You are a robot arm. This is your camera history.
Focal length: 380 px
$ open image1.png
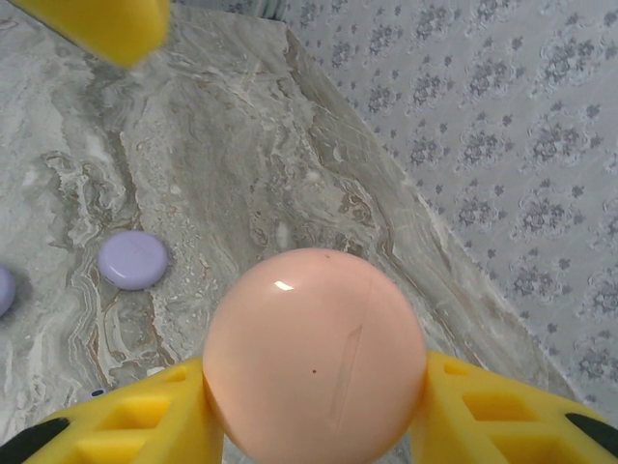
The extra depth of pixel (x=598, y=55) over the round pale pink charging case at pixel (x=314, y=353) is 31 centimetres.
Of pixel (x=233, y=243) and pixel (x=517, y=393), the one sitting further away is pixel (x=233, y=243).
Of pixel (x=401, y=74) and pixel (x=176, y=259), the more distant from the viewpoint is pixel (x=401, y=74).
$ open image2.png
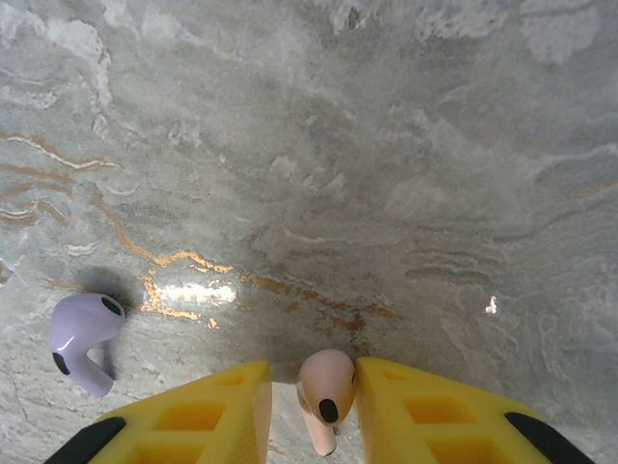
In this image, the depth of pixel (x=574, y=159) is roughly 7 centimetres.
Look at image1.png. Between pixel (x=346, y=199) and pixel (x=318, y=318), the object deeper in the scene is pixel (x=346, y=199).
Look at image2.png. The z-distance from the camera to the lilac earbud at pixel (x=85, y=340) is 9 centimetres.
